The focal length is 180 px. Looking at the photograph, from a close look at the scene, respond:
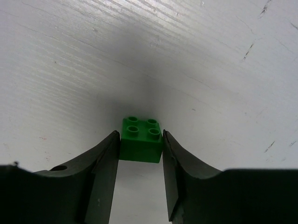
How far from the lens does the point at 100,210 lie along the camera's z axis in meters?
0.085

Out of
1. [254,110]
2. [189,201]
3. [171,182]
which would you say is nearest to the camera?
[189,201]

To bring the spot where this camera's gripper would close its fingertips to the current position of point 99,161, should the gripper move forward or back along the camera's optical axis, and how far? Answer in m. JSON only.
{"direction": "back", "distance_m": 0.064}

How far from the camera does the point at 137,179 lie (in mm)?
188

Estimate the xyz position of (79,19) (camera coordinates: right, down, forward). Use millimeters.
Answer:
(-47, -64, 122)

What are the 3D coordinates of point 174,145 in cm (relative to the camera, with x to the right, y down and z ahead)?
(1.5, 1.9, 11.0)

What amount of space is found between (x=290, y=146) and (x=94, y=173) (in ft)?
0.677

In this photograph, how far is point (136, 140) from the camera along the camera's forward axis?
0.130 meters

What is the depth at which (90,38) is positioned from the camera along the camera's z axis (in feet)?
0.418

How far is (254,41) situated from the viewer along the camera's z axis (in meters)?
0.140

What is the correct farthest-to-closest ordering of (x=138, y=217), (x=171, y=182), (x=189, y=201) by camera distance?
(x=138, y=217) > (x=171, y=182) > (x=189, y=201)

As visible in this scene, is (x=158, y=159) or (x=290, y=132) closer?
(x=158, y=159)

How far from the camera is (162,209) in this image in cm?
21.2

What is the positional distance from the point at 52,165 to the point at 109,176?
9.6 cm

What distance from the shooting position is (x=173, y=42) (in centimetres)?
13.4

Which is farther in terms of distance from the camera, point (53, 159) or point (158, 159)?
point (53, 159)

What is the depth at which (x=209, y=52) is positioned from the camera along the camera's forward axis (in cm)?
14.0

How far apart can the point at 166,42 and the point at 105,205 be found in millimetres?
114

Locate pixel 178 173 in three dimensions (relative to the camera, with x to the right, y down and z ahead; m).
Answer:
(0.012, 0.024, 0.074)

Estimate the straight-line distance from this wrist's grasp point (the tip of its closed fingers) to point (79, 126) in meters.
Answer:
0.054

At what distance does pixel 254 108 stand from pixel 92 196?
6.11 inches

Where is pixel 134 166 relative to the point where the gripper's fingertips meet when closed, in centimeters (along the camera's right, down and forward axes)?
(-0.8, 3.5, 3.1)

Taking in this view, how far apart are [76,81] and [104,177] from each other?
0.265 ft

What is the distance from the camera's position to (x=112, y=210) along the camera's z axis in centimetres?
20.5

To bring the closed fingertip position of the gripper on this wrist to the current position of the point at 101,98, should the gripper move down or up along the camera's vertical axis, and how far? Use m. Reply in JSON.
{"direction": "up", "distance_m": 0.029}

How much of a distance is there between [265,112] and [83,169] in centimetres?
16.7
